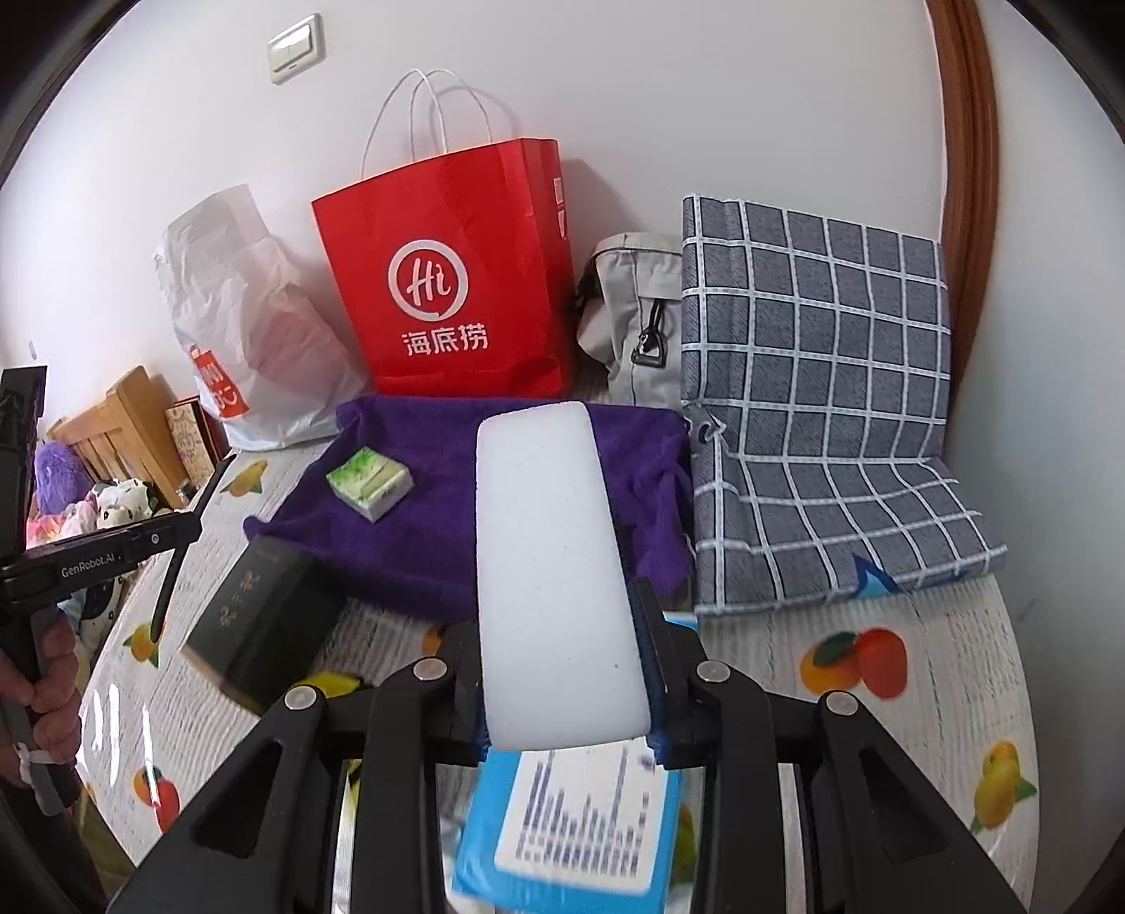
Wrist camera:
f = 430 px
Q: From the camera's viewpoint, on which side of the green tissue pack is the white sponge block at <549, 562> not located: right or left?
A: left
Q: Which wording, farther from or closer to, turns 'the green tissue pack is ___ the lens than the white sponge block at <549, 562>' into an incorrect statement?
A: closer to
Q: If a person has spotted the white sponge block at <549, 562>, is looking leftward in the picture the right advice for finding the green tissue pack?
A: yes
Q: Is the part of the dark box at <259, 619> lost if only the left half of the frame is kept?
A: no
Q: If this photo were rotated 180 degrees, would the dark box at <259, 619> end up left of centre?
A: no
